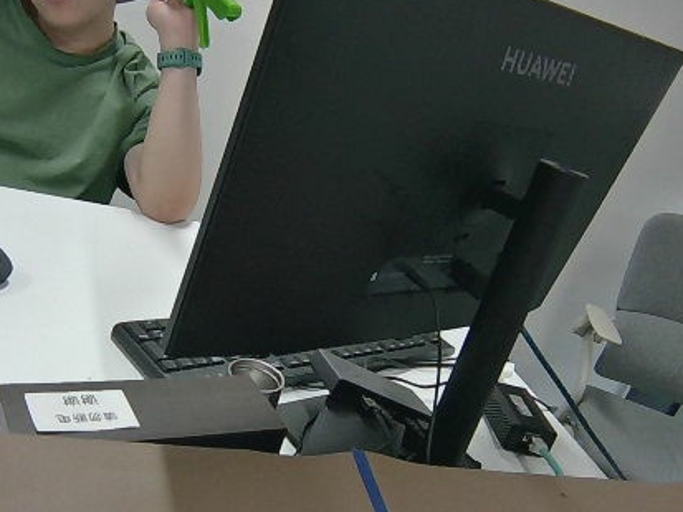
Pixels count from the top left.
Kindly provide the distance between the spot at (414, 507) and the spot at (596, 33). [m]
Approximately 0.426 meters.

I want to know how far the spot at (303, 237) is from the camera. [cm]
Approximately 57.1 centimeters.

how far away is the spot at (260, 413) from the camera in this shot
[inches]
Approximately 25.5 inches.

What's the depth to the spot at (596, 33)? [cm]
Approximately 68.1 centimeters.

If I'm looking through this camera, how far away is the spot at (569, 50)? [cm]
Approximately 66.3 centimeters.

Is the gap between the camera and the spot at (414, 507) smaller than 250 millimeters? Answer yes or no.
No.

